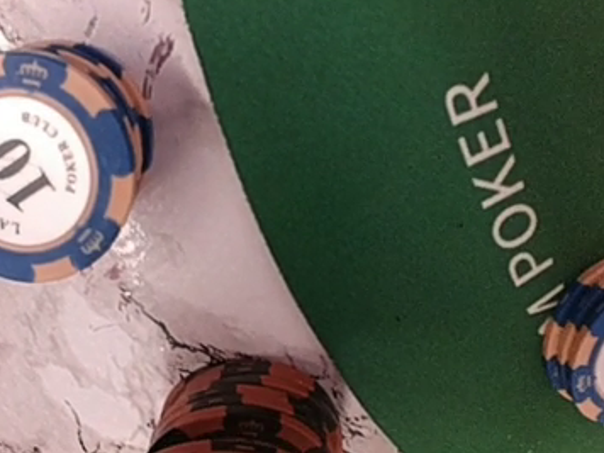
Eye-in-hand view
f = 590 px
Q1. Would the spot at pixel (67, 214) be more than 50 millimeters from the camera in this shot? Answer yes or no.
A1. yes

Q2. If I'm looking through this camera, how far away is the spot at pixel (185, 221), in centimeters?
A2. 11.6

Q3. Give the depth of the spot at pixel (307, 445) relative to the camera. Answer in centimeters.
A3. 10.3

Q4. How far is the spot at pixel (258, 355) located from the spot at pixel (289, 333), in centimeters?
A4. 0.9

